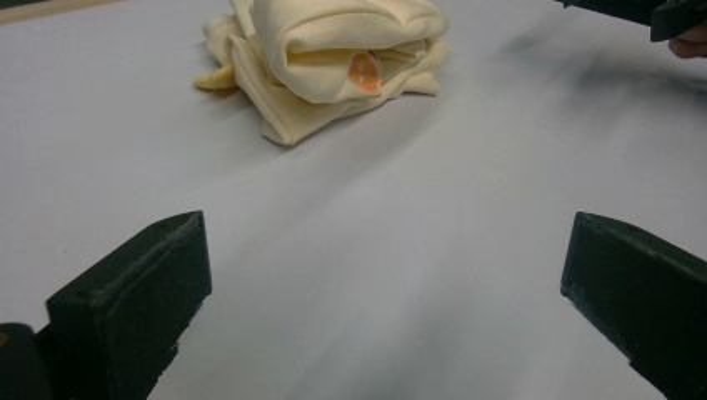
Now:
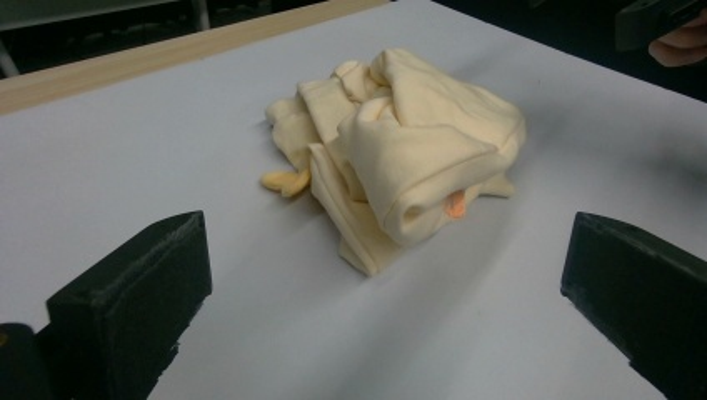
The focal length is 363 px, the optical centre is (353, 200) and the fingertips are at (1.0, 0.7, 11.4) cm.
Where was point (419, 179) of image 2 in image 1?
[301, 19]
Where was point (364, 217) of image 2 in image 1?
[280, 95]
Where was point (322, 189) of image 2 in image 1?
[241, 72]
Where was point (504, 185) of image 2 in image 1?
[430, 83]
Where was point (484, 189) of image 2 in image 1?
[409, 85]
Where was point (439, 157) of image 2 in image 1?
[322, 4]
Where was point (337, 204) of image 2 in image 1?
[253, 82]
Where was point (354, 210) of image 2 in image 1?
[271, 90]
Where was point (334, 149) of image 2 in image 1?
[254, 40]
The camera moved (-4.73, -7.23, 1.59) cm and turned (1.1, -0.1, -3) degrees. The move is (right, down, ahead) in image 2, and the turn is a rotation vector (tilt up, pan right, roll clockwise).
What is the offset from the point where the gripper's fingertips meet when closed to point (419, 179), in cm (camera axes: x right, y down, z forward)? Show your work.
In image 1: (301, 19)
Lens distortion: small
Corrected for the turn = (301, 19) rotated by (-1.1, 0.1, 3) degrees = (311, 25)
Disparity in y = 25 − 179 = -154 px
Pixels from centre = 25 − 200 = -175 px
Depth = (focal length × move down − pixels from centre × move ahead) / disparity = (363 × (-7.23) − (-175) × 1.59) / (-154) = (-2624.49 − (-278.25)) / (-154) = -2346.24 / (-154) = 15.2 cm
Right of the camera = (x − centre x) × depth / focal length = (419 − 353) × 15.2 / 363 = 2.8 cm
Down from the camera = (y − centre y) × depth / focal length = (179 − 200) × 15.2 / 363 = -0.9 cm
From the fingertips = (right, down, depth) − fingertips = (2.8, -0.9, 15.2) − (1.0, 0.7, 11.4) = (1.8, -1.6, 3.8) cm
Is that point where the fingertips would close? no
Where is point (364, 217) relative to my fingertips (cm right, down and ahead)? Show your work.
In image 1: (280, 95)
Lens distortion: small
Corrected for the turn = (280, 95) rotated by (-1.1, 0.1, 3) degrees = (286, 99)
Disparity in y = 99 − 217 = -118 px
Pixels from centre = 99 − 200 = -101 px
Depth = (focal length × move down − pixels from centre × move ahead) / disparity = (363 × (-7.23) − (-101) × 1.59) / (-118) = (-2624.49 − (-160.59)) / (-118) = -2463.9 / (-118) = 20.9 cm
Right of the camera = (x − centre x) × depth / focal length = (364 − 353) × 20.9 / 363 = 0.6 cm
Down from the camera = (y − centre y) × depth / focal length = (217 − 200) × 20.9 / 363 = 1.0 cm
From the fingertips = (right, down, depth) − fingertips = (0.6, 1.0, 20.9) − (1.0, 0.7, 11.4) = (-0.4, 0.3, 9.5) cm
Is that point where the fingertips would close? no
